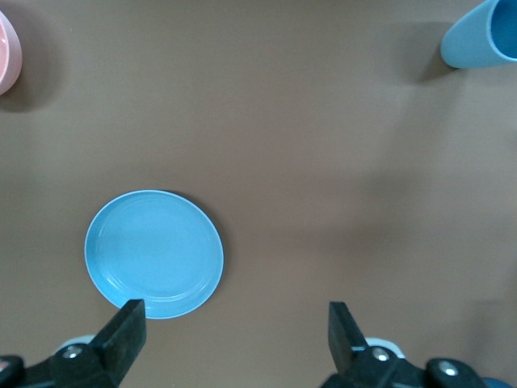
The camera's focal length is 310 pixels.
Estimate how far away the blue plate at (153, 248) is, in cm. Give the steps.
Actual size ≈ 20.0 cm
Edges: (88, 230), (220, 276)
Size in pixels = sqrt((220 - 88)^2 + (276 - 230)^2) = 140 px
Depth = focal length * actual size / size in pixels = 310 * 20.0 / 140 = 44.3 cm
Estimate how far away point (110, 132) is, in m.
0.43
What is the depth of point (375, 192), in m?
0.46
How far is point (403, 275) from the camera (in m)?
0.49
